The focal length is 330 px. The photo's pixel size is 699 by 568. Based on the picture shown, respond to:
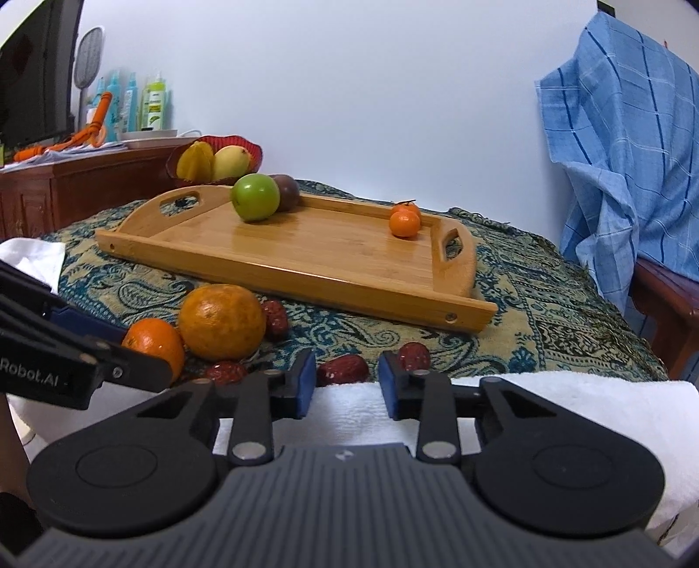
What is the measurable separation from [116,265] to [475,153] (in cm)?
74.9

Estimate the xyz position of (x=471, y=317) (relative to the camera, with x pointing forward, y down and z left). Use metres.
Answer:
(0.213, 0.027, -0.086)

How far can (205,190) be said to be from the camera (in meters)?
0.426

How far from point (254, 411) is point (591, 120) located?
850 mm

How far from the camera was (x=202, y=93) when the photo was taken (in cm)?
79.0

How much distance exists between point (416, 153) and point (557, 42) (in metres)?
0.511

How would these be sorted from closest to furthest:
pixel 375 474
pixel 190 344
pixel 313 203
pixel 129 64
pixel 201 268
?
pixel 375 474, pixel 190 344, pixel 201 268, pixel 313 203, pixel 129 64

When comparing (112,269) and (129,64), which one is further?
(129,64)

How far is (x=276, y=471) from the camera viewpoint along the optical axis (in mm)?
51

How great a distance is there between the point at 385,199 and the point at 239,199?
1.636ft

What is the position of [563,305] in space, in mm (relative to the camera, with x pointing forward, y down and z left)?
(289, 28, -230)

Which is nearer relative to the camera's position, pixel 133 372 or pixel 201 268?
pixel 133 372

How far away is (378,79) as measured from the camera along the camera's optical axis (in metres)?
0.687

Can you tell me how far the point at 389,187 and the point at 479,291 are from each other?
0.547 metres

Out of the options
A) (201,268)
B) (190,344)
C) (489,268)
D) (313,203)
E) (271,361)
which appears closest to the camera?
(190,344)

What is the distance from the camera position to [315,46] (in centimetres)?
68.3

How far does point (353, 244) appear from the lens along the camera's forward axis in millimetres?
338

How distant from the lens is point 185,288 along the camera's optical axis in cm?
24.9

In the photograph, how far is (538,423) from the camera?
0.060 meters

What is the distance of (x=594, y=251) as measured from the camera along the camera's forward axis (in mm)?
499

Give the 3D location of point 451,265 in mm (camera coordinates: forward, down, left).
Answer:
(277, -12, -92)

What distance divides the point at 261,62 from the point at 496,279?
2.678 ft
